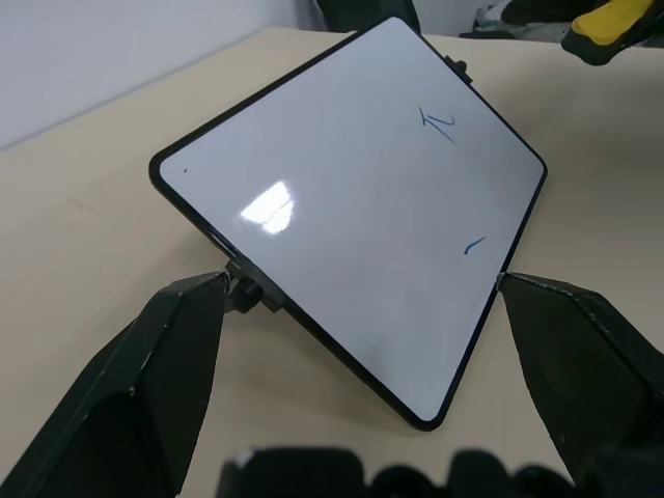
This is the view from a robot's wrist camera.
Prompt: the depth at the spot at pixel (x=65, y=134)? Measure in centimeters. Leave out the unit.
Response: 54.4

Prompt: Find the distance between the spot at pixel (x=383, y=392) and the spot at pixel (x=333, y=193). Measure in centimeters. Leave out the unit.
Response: 11.5

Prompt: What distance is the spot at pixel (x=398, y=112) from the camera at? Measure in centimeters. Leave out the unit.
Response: 29.3

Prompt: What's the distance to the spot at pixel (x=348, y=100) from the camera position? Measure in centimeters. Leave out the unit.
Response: 27.4

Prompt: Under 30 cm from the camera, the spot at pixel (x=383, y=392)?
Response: Yes.

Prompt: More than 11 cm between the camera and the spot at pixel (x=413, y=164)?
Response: Yes.

